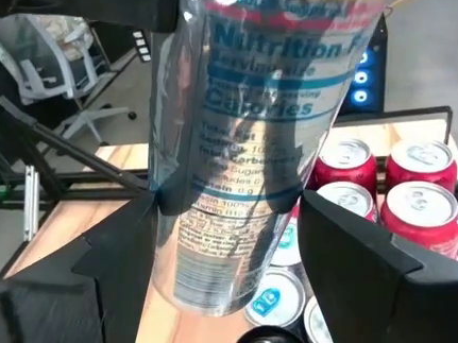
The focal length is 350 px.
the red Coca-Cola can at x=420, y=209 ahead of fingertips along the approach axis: 0.181 metres.
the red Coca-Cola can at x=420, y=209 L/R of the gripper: Right.
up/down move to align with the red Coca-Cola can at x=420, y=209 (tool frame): Down 0.105 metres.
